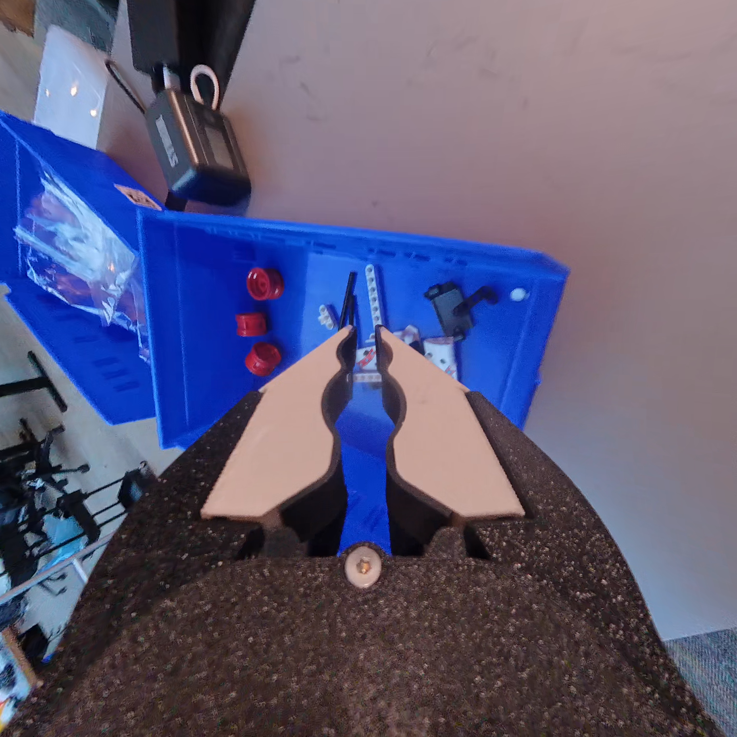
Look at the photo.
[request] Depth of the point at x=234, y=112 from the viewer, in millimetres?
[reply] About 301 millimetres.
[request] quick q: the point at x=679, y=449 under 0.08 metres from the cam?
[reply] Nope.
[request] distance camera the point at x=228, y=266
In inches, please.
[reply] About 12.1 inches.
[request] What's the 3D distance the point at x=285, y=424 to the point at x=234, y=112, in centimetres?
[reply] About 35.1 centimetres.
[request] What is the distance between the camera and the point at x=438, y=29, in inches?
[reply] About 8.2 inches.
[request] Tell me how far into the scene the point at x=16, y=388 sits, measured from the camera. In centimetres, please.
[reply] About 237.1 centimetres.
